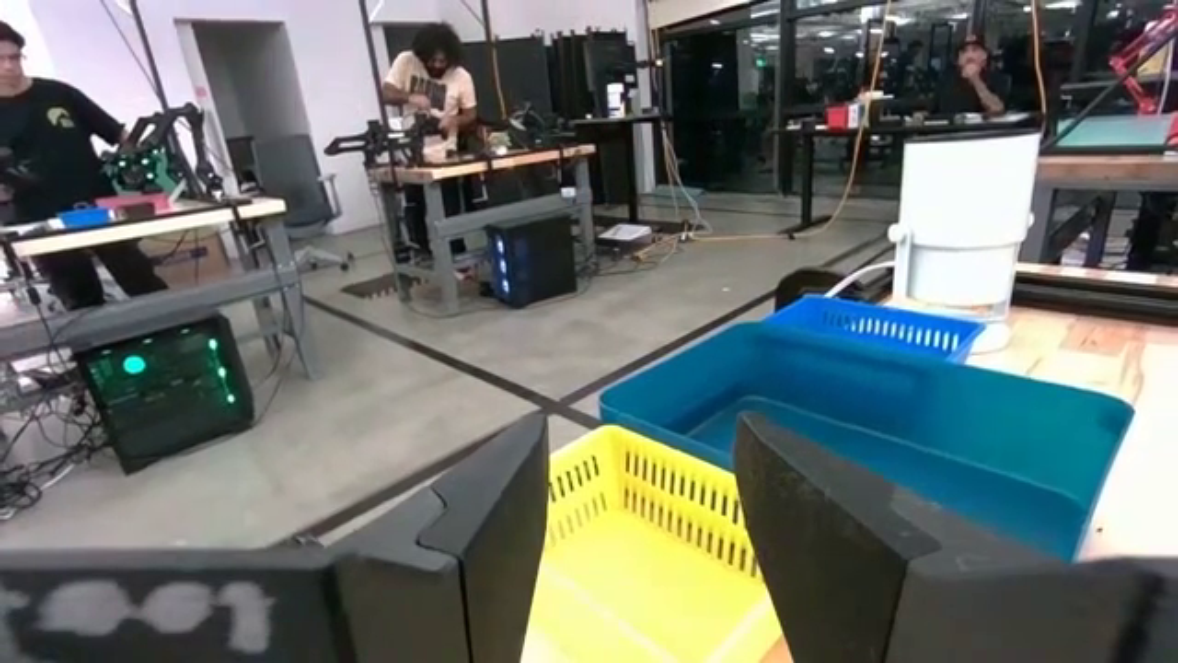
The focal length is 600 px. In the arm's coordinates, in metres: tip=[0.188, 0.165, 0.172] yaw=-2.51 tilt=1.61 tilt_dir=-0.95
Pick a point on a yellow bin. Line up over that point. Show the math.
Yellow bin: pixel (652, 595)
Where the gripper would land: below the image
Gap right in the image ≈ 0.007 m
Gap up in the image ≈ 0.146 m
Image right, in the arm's axes = (cos(yaw), sin(yaw)) = (cos(-2.51), sin(-2.51)) = (-0.807, -0.590)
Image up, in the arm's axes = (-sin(yaw), cos(yaw)) = (0.590, -0.807)
Move = gap right × image right + gap up × image up = 0.007 × (-0.807, -0.590) + 0.146 × (0.590, -0.807) = (0.080, -0.122) m
Goal = tip + move = (0.188, 0.165) + (0.080, -0.122) = (0.268, 0.043) m
Distance to move = √(0.080² + (-0.122)²) = 0.146 m
Already lined up (within 0.02 m)? 0.146 ≥ 0.02, so no
